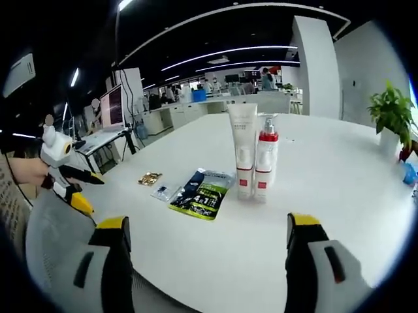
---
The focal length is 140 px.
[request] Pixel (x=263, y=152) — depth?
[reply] About 21.2 cm
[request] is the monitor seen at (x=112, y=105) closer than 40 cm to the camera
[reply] No
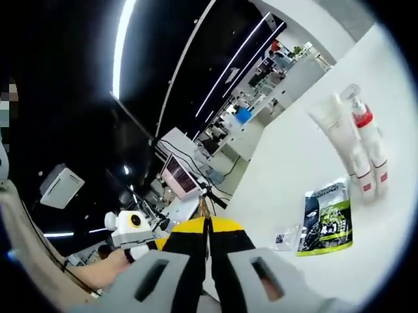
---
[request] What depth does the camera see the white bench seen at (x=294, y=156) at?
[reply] About 43.6 cm
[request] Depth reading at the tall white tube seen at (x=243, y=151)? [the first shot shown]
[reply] About 23.0 cm
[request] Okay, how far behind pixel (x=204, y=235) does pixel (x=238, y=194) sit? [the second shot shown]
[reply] About 54.9 cm
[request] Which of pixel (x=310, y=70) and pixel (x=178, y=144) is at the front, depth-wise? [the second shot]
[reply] Pixel (x=310, y=70)
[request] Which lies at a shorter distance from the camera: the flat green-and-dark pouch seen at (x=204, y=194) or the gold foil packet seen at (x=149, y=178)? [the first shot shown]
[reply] The flat green-and-dark pouch
